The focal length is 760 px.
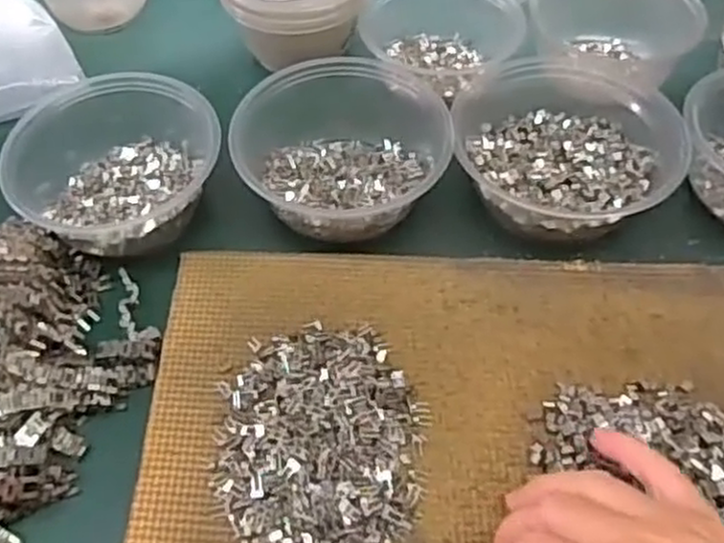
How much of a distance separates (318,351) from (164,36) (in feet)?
1.178

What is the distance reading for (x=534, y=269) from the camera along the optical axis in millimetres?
471

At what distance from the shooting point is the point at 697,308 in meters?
0.462

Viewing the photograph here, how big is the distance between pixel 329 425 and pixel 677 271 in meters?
0.228

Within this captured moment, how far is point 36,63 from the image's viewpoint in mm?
554

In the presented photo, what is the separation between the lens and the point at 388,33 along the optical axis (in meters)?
0.578

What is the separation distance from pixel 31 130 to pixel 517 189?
12.13 inches

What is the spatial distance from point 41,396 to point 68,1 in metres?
0.353

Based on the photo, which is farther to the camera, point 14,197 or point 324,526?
point 14,197

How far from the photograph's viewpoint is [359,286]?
0.462 m

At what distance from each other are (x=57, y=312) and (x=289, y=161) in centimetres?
17.6

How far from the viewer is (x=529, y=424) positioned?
0.417 meters

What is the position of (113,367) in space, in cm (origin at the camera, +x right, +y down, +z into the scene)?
(-14.2, 5.1, 42.7)

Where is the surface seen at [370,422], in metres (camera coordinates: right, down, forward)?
(0.001, 0.073, 0.407)

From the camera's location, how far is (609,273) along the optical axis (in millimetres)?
474

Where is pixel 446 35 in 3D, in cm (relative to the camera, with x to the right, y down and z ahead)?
(6.5, -18.9, 58.6)

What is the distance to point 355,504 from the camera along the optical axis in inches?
15.14

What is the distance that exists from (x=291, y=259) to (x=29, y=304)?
158 millimetres

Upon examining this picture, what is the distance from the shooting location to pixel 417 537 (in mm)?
384
